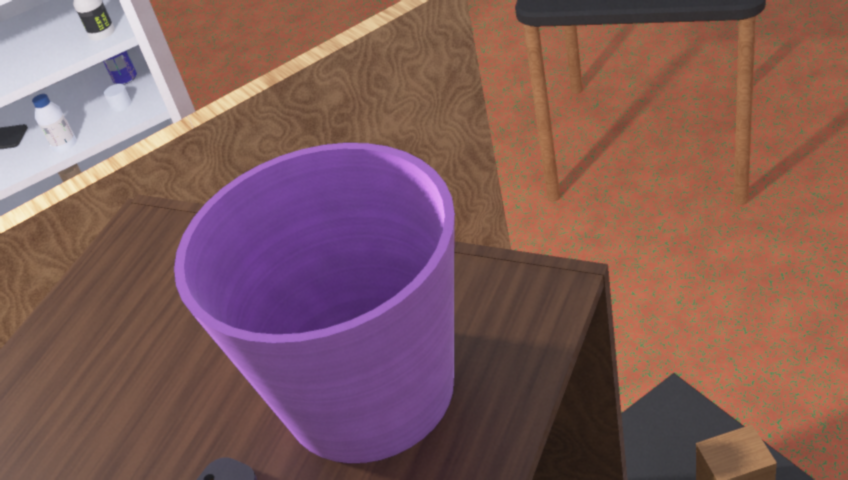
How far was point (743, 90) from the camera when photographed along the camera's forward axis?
185.5cm

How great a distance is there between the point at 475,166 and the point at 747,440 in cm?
38.9

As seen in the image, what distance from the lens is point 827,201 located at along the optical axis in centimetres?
200.6

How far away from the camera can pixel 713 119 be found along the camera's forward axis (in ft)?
7.388

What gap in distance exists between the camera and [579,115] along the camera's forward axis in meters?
2.351

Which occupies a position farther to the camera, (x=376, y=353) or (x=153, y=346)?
(x=153, y=346)

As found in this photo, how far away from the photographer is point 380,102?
3.054ft

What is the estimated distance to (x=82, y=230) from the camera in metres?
0.814

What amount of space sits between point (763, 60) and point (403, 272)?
220.7 centimetres

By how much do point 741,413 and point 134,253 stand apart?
1.435m

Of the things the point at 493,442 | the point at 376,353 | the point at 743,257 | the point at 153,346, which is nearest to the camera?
the point at 376,353

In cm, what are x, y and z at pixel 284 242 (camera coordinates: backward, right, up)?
(-35.5, -4.9, -0.1)

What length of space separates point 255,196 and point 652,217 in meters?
1.799

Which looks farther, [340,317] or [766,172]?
[766,172]

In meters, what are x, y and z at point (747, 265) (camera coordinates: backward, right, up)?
(-1.924, 0.611, -0.048)

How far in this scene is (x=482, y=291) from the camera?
38.9 cm

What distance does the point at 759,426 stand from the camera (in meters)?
1.666
